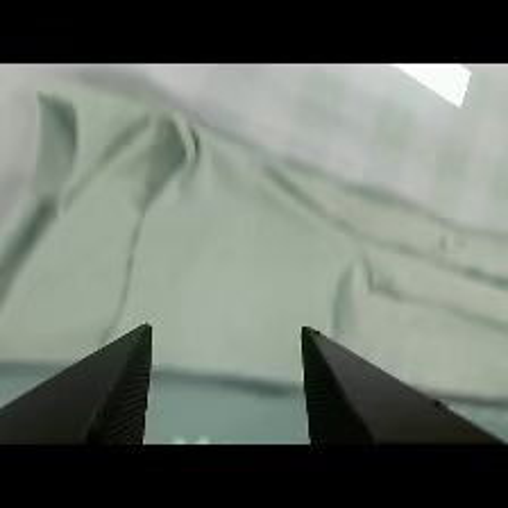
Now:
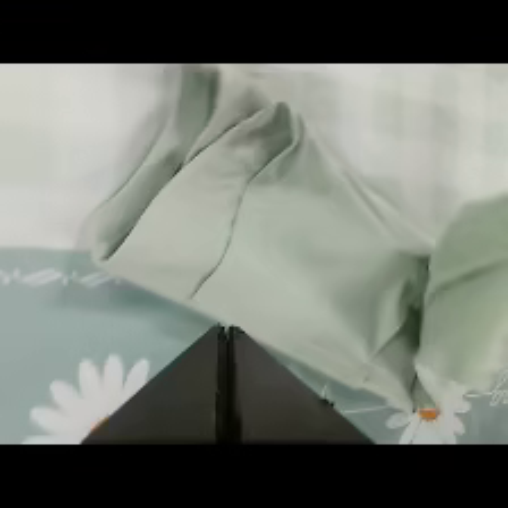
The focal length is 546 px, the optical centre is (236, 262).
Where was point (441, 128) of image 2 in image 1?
out of view
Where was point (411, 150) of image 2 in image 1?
[502, 300]
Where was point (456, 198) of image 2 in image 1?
out of view
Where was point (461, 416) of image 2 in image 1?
out of view
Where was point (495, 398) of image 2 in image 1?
out of view
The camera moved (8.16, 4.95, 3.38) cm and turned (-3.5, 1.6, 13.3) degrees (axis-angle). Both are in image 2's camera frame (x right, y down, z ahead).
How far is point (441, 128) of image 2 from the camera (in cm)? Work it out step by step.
In image 1: out of view, so can't triangulate
Depth ≈ 53.1 cm
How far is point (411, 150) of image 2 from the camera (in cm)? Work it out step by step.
In image 1: (502, 300)
Lens distortion: small
With the camera's turn undone = (502, 300) rotated by (3.5, -1.6, -13.3) degrees = (482, 207)
Disparity in x = 482 - 411 = 71 px
Pixels from centre = 482 - 236 = 246 px
Depth = (focal length × move right - pixels from centre × move ahead) / disparity = (546 × 8.16 - 246 × 3.38) / 71 = (4455.36 - 831.48) / 71 = 3623.88 / 71 = 51.0 cm
